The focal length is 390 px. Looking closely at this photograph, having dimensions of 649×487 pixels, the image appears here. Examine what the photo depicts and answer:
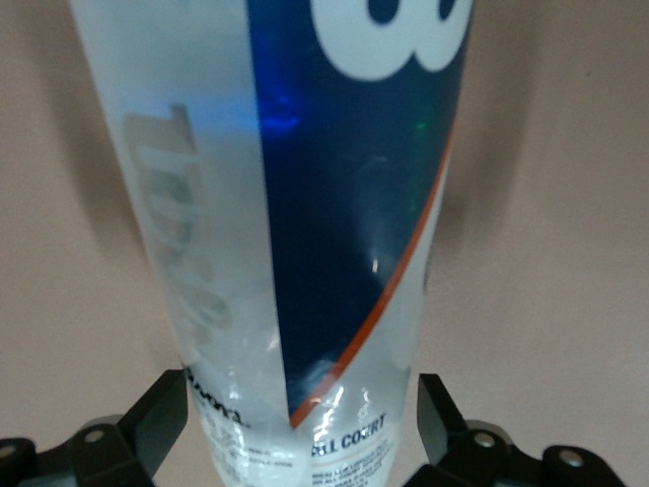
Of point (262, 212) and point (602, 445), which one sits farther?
point (602, 445)

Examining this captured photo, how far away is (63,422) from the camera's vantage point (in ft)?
0.68

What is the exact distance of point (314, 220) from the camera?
6.6cm

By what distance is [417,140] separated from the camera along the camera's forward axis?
6.7 centimetres

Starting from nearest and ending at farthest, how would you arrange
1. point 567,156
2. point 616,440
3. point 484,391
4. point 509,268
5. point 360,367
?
1. point 360,367
2. point 567,156
3. point 509,268
4. point 484,391
5. point 616,440

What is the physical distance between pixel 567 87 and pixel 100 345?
211 mm

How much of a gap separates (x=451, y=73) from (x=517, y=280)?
0.409ft

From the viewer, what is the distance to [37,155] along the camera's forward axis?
12.8cm

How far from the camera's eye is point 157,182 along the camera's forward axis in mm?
66

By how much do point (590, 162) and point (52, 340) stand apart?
0.761 feet

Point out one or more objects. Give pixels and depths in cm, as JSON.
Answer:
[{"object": "can", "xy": [303, 203], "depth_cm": 6.4}]

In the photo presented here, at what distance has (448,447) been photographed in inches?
4.43

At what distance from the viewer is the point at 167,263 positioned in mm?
79

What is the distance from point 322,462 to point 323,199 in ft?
0.26

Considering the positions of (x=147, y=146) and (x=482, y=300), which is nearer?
(x=147, y=146)

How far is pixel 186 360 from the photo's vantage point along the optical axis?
0.10 m

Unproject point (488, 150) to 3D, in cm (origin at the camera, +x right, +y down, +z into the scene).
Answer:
(5.6, -3.4, 13.5)

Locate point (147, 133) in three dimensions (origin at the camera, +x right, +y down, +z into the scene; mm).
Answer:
(-28, -18, 62)
